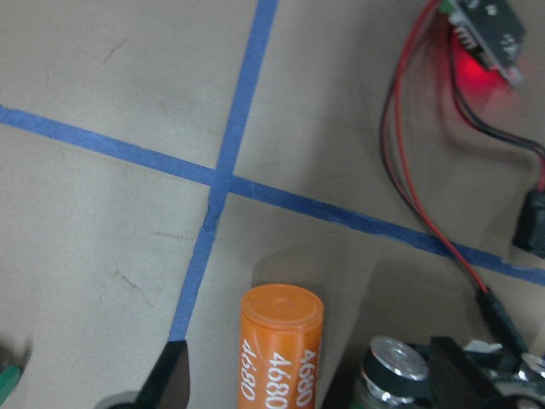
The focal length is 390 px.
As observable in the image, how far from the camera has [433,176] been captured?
0.228 m

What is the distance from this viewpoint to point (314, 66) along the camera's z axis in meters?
0.210

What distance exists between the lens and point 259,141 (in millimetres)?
218

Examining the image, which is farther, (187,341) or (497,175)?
(187,341)

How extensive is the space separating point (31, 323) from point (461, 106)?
284 mm

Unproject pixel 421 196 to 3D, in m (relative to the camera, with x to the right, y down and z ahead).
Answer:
(0.086, -0.006, 0.230)

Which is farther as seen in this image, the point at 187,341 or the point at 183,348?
the point at 187,341

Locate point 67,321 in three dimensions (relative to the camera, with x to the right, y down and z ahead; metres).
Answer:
(-0.127, 0.071, 0.242)

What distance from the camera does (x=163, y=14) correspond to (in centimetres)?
20.0

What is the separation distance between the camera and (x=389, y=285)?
9.58 inches

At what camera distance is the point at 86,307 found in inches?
9.46

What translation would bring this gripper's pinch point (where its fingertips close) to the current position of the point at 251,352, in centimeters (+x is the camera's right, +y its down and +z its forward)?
(-2.4, 1.8, 4.4)

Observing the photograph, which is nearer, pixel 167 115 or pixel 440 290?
pixel 167 115

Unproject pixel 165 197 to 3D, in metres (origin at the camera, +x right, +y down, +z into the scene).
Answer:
(-0.062, -0.005, 0.225)

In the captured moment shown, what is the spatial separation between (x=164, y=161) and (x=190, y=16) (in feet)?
0.250

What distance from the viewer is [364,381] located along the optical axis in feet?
0.625

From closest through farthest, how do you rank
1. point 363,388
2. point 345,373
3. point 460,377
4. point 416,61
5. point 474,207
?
1. point 460,377
2. point 363,388
3. point 416,61
4. point 474,207
5. point 345,373

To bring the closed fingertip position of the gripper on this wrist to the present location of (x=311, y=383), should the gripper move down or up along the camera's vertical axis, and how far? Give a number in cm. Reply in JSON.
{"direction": "down", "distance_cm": 3.8}

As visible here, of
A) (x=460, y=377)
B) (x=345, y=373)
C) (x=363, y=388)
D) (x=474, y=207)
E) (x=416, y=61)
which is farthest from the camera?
(x=345, y=373)

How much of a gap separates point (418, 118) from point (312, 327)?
127 millimetres

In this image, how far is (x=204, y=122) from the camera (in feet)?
0.704

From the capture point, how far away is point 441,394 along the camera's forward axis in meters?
0.134

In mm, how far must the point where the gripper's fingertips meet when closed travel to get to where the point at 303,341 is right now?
41

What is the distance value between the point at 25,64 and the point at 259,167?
5.22 inches

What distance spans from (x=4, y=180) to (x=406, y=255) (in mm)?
235

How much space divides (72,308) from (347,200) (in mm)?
178

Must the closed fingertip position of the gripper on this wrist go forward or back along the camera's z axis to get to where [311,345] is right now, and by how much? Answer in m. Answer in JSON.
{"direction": "forward", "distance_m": 0.044}
